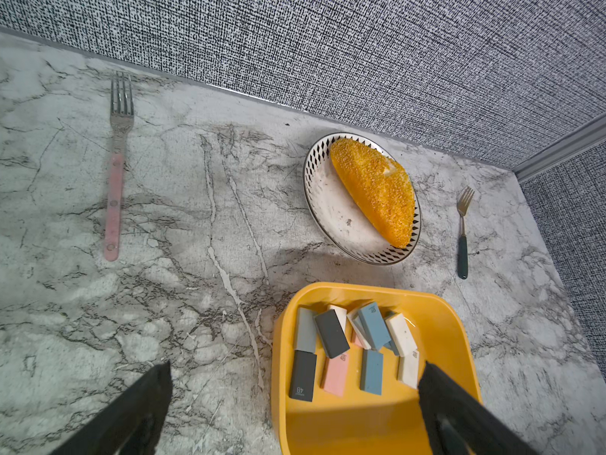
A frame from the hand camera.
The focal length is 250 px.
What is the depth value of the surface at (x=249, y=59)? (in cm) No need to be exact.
38 cm.
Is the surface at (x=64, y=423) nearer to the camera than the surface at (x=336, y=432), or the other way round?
The surface at (x=64, y=423).
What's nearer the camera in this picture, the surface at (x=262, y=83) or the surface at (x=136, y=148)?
The surface at (x=136, y=148).
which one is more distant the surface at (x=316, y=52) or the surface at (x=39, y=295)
The surface at (x=316, y=52).
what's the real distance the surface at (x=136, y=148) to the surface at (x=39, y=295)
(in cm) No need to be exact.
17 cm.
